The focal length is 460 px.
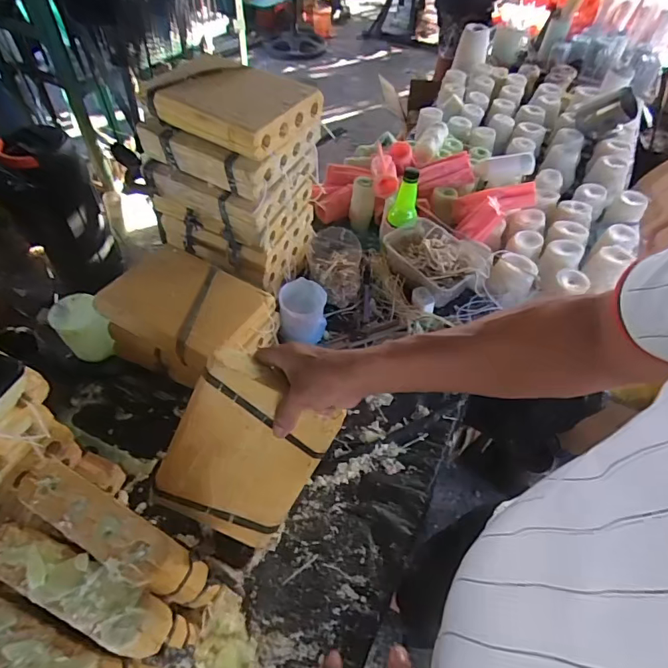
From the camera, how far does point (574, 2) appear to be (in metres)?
1.502

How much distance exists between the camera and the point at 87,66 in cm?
208.6

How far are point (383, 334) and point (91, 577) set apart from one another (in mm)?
547

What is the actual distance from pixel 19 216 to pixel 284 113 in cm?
140.7

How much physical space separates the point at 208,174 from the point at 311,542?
54.5 cm

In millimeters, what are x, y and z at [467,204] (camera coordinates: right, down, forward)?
(269, -262, 932)

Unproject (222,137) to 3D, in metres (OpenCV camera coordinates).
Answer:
(-0.152, -0.268, 0.628)

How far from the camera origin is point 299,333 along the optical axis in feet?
2.597

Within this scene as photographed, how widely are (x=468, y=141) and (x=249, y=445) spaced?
943 millimetres

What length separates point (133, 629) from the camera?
0.366 metres

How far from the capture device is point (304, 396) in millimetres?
467

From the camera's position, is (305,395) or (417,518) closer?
(305,395)

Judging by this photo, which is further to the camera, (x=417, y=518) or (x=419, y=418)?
(x=419, y=418)

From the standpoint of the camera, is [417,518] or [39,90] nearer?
[417,518]

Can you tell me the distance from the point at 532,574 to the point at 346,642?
14.65 inches

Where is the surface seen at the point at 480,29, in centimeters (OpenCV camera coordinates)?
(47.9, -99.5, 150.8)

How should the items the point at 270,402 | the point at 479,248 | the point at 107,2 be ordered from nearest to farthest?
the point at 270,402, the point at 479,248, the point at 107,2

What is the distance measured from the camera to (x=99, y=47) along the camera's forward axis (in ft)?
6.187

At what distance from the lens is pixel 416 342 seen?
468mm

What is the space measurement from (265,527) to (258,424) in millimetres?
147

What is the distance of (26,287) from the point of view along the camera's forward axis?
6.465 feet

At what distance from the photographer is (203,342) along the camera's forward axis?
2.121ft

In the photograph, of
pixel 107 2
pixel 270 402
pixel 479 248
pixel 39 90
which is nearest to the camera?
pixel 270 402
